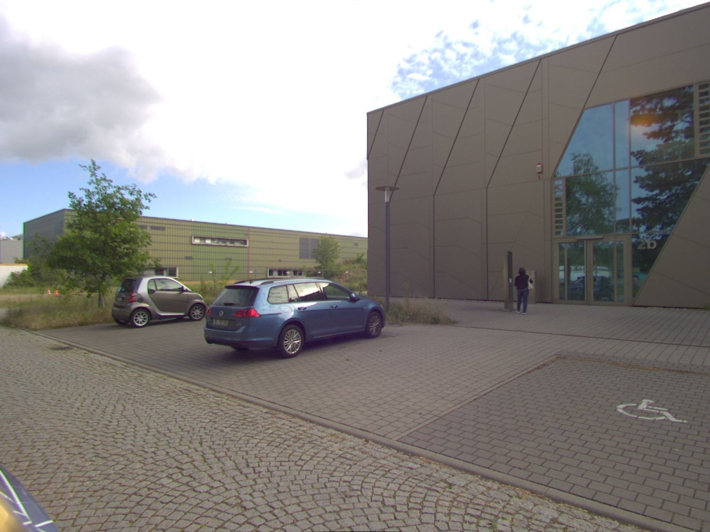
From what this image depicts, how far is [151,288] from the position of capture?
13863 millimetres

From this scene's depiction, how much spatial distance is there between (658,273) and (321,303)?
12704 mm

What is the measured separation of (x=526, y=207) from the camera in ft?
59.9

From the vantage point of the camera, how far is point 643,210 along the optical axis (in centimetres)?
3615

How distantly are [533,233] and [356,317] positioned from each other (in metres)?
11.2

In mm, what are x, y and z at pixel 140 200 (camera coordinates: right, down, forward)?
(-8083, -2432, 16826)

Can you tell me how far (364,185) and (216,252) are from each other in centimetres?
5812

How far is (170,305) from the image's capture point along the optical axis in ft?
46.9

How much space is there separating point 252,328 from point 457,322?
6.75 meters

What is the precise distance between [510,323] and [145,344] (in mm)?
9457

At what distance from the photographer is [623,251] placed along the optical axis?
15858 millimetres

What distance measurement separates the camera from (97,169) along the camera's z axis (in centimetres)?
1652

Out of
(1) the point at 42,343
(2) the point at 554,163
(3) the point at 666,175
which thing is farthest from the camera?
(3) the point at 666,175

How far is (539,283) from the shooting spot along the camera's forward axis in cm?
1779

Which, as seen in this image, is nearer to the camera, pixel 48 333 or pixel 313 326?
pixel 313 326

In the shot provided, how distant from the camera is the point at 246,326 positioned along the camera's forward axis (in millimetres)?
7843

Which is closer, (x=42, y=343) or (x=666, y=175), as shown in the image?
(x=42, y=343)

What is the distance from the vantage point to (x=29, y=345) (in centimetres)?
1083

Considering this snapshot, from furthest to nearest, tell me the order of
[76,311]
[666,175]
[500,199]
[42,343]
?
[666,175]
[500,199]
[76,311]
[42,343]

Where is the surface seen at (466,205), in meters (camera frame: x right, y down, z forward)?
(5.09, -2.68, 20.18)

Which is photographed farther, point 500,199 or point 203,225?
point 203,225

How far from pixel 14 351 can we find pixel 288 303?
6.36 metres

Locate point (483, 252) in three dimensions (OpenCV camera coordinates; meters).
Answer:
(5.69, -0.60, 19.52)
